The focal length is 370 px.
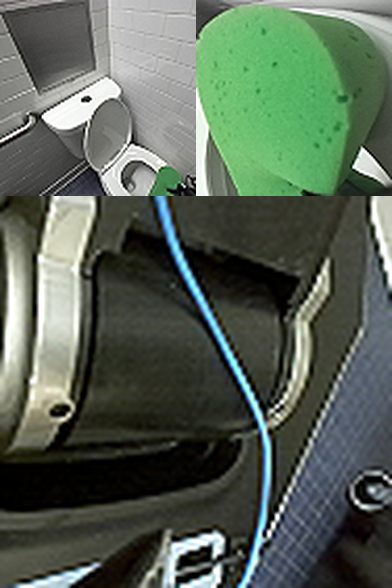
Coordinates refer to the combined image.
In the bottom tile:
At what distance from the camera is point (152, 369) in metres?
0.172

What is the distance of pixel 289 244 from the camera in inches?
7.57

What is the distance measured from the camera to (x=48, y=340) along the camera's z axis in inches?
5.69

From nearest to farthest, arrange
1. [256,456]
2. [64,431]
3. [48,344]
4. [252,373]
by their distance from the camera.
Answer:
[48,344] → [64,431] → [252,373] → [256,456]

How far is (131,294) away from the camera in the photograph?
6.45 inches

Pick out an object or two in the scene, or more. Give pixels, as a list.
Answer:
- blue cable [227,352]

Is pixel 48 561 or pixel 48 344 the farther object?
pixel 48 561

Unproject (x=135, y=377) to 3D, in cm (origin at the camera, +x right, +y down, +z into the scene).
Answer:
(-2.7, -0.6, 16.9)

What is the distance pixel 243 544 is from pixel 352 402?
0.818m

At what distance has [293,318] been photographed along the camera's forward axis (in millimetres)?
228

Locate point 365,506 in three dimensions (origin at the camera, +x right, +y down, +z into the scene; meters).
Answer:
(0.523, 0.356, 1.119)

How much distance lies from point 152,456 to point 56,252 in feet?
0.648

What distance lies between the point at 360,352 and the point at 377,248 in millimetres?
282

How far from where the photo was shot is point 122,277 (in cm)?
16.3

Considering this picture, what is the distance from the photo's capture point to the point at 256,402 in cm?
20.9

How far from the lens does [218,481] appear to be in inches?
11.62

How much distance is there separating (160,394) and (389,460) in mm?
1339

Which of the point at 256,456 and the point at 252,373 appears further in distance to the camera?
the point at 256,456
